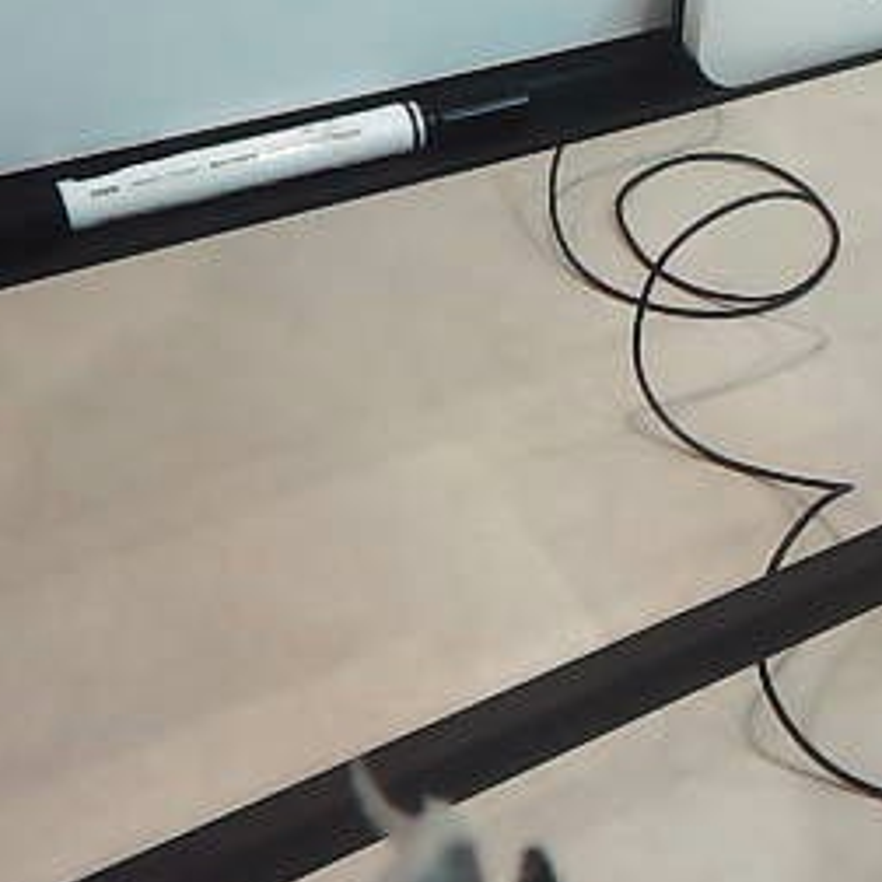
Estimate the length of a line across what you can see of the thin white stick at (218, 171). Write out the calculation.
Real span ≈ 10.9 cm
Edge pixels: (65, 208), (426, 122)
Span in pixels = √((426 - 65)² + (208 - 122)²) = 371 px
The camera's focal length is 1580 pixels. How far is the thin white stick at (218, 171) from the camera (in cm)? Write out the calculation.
Depth = focal length × real span / span in pixels = 1580 × 10.9 / 371 = 46.4 cm
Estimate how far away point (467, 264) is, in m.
1.53
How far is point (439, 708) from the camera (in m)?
1.14
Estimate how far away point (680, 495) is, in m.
1.31
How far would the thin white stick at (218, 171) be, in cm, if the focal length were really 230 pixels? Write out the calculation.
Depth = focal length × real span / span in pixels = 230 × 10.9 / 371 = 6.8 cm
